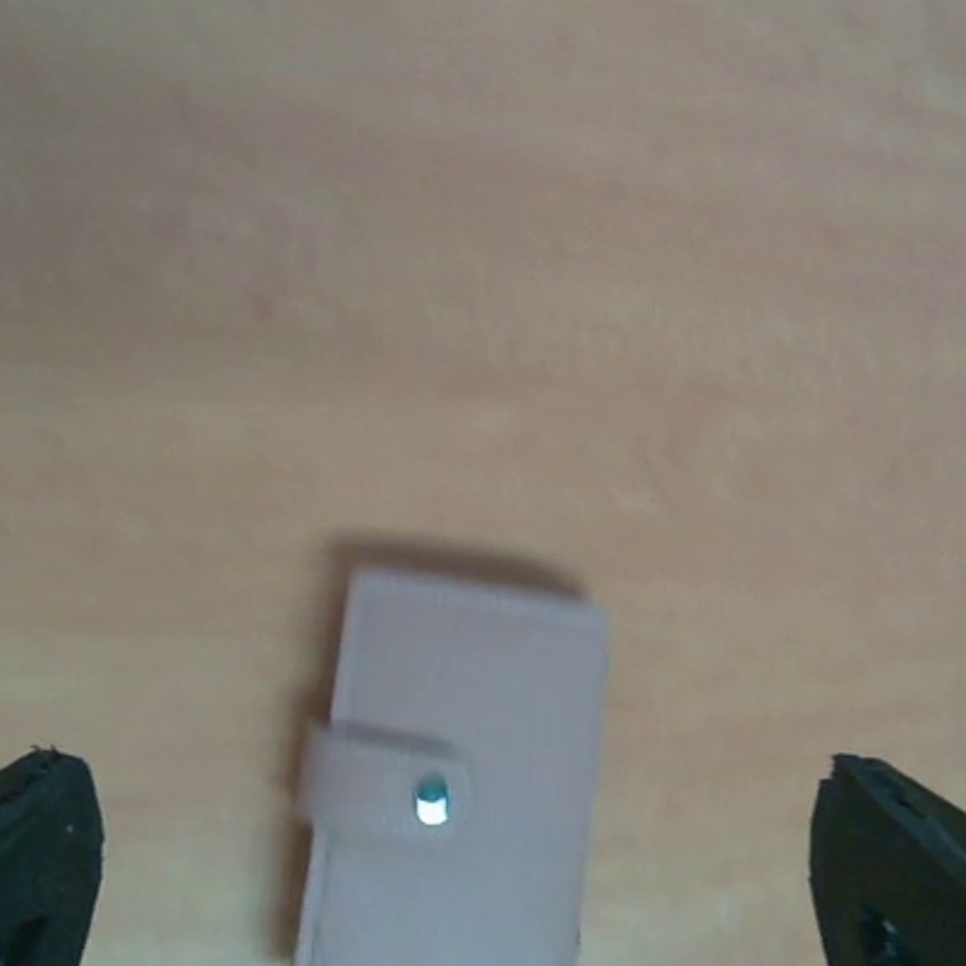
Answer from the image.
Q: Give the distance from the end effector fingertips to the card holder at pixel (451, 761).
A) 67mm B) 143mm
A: B)
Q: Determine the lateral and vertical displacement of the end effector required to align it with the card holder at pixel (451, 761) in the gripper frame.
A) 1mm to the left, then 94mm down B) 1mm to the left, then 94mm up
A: A)
